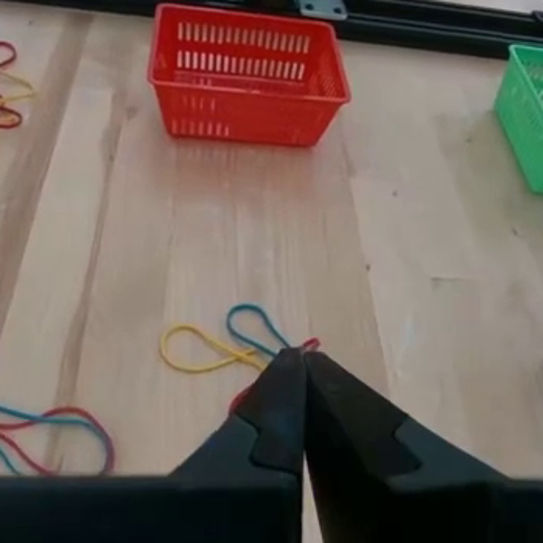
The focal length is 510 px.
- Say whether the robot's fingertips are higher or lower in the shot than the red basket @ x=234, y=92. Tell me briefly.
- In the shot, the robot's fingertips appear lower than the red basket @ x=234, y=92.
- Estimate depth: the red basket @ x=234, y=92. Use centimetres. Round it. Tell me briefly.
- Estimated at 37 cm.
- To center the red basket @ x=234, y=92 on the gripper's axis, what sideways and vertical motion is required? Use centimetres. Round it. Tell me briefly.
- You'd move 3 cm to the left and 6 cm up.
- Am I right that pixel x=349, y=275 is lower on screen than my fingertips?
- No.
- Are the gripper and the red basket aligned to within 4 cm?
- no
